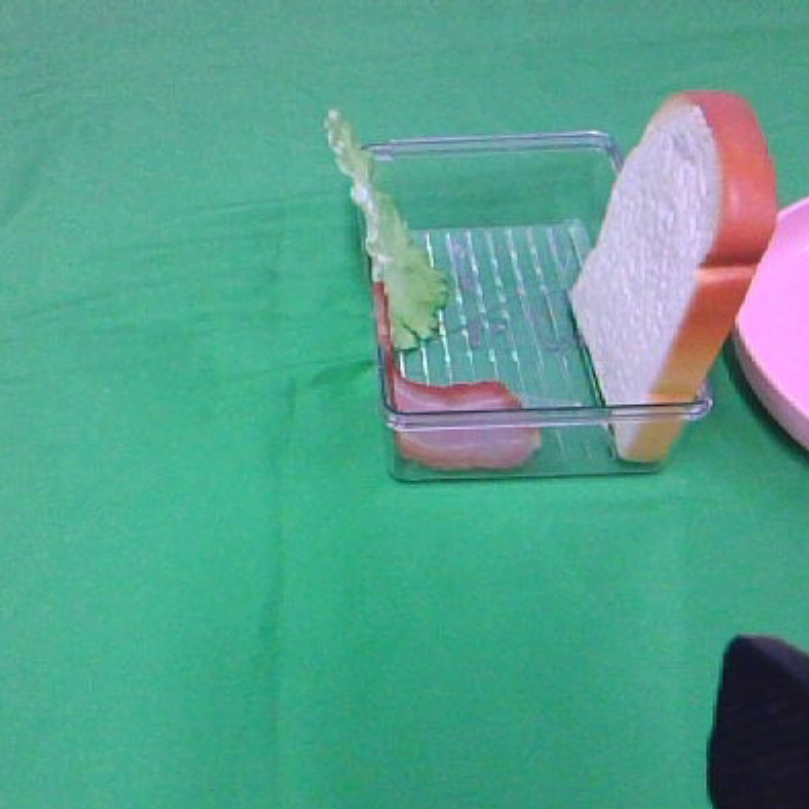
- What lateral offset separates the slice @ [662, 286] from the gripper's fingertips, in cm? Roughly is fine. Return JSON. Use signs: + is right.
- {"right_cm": 14}
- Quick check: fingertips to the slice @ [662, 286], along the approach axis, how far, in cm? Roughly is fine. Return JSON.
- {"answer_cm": 29}
